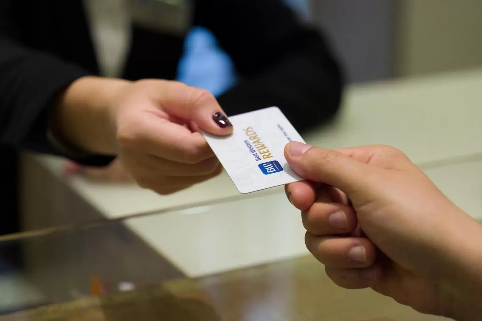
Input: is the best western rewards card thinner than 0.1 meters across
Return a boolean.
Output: True
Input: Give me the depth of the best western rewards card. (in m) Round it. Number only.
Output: 0.53
